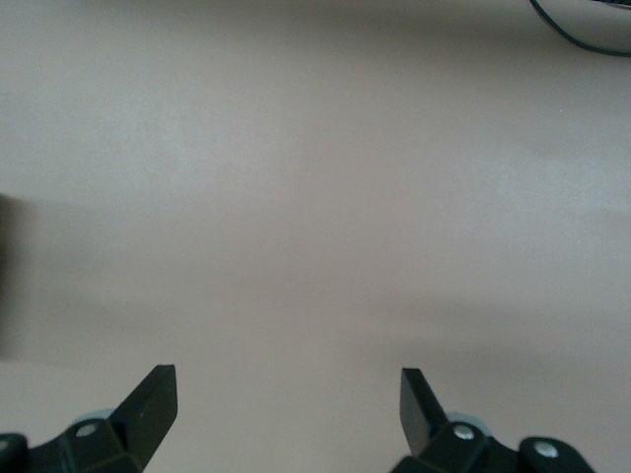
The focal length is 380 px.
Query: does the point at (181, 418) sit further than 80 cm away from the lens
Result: No
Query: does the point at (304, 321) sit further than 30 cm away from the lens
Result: Yes
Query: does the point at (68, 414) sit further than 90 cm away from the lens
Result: No
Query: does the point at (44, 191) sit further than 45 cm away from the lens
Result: Yes
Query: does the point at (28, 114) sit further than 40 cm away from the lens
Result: Yes
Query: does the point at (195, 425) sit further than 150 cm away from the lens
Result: No
